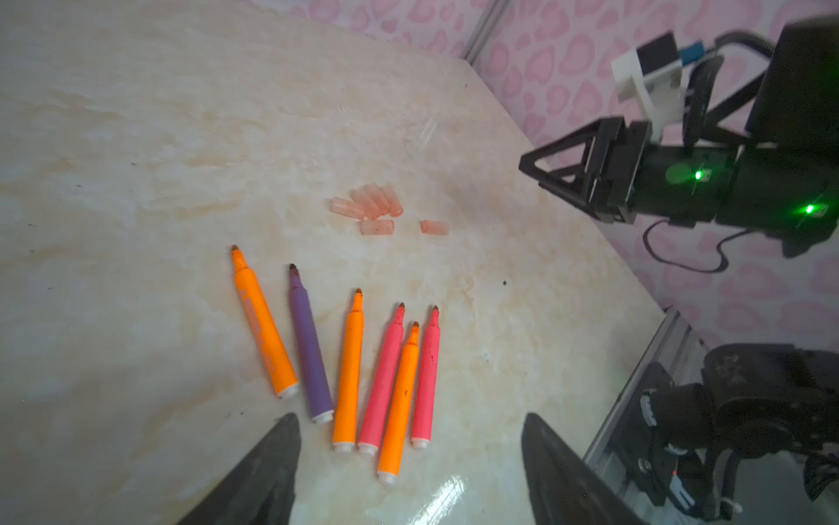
Starting at the middle of the photo, does the path to the orange pen near (284, 378) head towards or away from the right border?
away from
If someone blew on the orange pen near (284, 378) from the side facing away from the middle of the photo, which way would it drift in the image, right or left?
right
